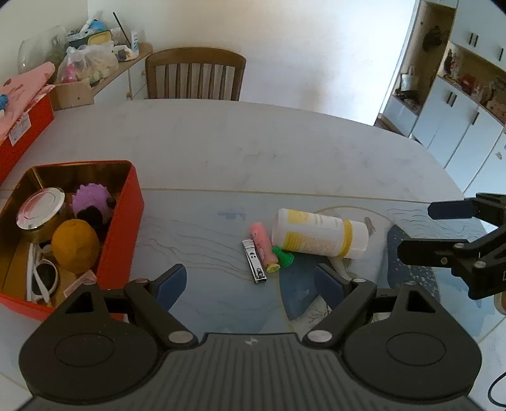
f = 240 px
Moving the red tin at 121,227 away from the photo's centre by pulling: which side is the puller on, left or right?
Left
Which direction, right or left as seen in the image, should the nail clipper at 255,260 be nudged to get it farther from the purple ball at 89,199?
Right
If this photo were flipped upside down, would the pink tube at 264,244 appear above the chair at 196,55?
Yes
